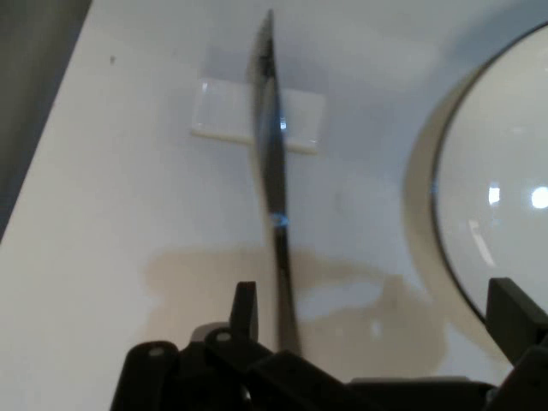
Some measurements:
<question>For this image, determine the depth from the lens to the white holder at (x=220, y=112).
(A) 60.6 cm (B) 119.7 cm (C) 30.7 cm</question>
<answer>(C) 30.7 cm</answer>
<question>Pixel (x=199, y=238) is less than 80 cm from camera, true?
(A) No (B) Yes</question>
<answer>(B) Yes</answer>
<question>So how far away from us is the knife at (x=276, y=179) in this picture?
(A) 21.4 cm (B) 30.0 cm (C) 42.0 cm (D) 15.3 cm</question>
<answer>(B) 30.0 cm</answer>
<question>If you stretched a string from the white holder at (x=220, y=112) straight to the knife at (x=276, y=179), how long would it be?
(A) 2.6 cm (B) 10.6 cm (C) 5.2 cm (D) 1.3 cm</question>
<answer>(C) 5.2 cm</answer>
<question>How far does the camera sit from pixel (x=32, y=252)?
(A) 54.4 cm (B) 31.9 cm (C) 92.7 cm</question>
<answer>(B) 31.9 cm</answer>
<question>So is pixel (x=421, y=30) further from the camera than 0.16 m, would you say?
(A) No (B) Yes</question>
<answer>(B) Yes</answer>
